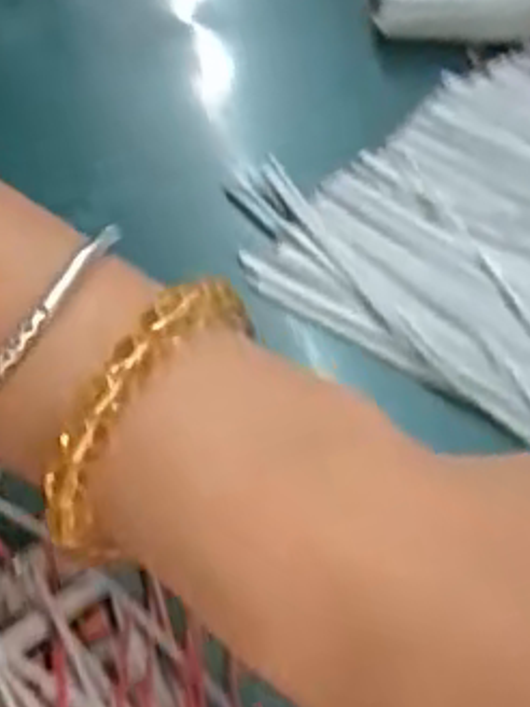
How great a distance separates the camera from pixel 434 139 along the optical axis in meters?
0.353

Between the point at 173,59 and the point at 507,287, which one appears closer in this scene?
the point at 507,287

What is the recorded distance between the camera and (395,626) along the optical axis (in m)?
0.185

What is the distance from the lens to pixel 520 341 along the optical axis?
316 mm

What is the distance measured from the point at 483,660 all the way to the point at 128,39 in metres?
0.293

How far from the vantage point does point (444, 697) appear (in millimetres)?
182

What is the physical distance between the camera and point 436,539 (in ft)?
0.632

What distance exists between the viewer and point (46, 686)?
244 millimetres

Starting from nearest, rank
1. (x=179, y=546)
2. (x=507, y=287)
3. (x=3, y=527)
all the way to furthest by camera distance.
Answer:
(x=179, y=546) < (x=3, y=527) < (x=507, y=287)

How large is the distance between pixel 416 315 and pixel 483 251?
0.091 ft

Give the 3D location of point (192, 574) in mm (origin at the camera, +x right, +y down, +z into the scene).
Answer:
(-12, 35, 199)

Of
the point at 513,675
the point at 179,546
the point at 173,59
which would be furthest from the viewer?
the point at 173,59

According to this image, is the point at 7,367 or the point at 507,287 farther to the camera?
the point at 507,287

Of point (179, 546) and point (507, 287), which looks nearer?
point (179, 546)

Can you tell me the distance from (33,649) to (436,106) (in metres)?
0.196

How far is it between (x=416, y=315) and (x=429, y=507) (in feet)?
0.431

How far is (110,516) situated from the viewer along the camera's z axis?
0.203 m

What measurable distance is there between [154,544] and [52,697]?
0.193ft

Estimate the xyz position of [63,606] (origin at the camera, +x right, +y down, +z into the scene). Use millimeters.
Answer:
(-41, 51, 254)

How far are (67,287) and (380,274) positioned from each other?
0.437 ft

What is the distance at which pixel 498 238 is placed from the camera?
332 mm

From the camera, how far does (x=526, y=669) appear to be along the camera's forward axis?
0.584 feet

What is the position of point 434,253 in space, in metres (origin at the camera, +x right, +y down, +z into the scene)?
(0.046, -0.028, 0.334)
